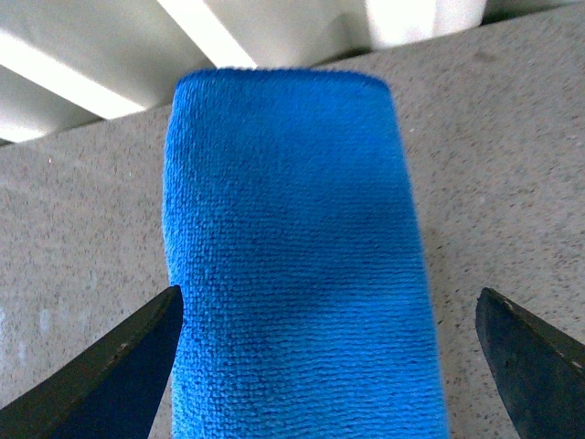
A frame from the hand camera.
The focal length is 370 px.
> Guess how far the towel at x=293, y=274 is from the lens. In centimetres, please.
approx. 13.6 cm
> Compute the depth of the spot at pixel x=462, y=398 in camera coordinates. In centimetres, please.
approx. 23.4 cm
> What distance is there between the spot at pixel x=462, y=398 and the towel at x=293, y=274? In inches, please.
approx. 6.9 in
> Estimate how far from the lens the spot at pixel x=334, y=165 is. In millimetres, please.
approx. 149 mm
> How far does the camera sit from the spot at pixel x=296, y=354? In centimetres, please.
approx. 12.9 cm
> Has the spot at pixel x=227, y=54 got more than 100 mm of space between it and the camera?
yes
